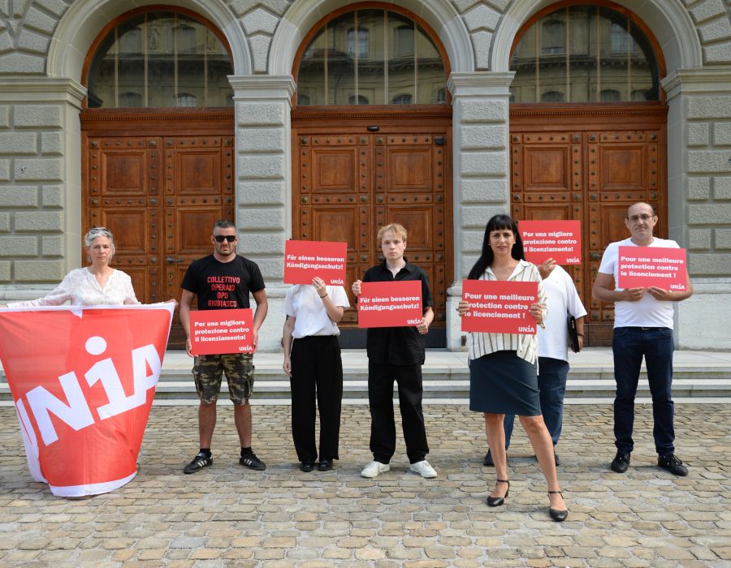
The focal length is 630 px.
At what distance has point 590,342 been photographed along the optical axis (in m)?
11.1

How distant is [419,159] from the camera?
11297 mm

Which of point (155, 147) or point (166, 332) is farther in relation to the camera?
point (155, 147)

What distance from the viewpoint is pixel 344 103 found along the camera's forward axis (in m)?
11.4

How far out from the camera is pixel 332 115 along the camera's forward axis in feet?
37.1

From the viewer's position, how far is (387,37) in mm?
11516

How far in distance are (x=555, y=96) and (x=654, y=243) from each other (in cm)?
692

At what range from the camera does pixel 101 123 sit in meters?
11.4

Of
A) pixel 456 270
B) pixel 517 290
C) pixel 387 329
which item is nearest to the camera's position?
pixel 517 290

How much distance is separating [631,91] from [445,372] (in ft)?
21.9

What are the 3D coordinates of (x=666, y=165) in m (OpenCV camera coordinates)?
(5.34, -2.10, 11.18)

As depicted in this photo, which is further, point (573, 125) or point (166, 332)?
point (573, 125)

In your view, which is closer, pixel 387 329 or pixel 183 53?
pixel 387 329

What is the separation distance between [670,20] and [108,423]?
1087cm

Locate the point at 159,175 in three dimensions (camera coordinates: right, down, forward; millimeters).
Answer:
(-3711, -1955, 11352)

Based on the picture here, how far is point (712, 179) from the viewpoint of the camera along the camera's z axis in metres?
10.6

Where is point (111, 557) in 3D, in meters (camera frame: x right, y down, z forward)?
(-1.38, 1.49, 3.44)

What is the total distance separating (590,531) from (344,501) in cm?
160

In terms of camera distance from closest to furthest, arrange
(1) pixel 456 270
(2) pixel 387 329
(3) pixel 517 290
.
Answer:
1. (3) pixel 517 290
2. (2) pixel 387 329
3. (1) pixel 456 270

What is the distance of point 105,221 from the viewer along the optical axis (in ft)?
37.3

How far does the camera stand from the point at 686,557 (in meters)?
3.38

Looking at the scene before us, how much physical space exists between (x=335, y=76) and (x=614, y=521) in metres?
9.48

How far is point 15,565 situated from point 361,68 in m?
9.95
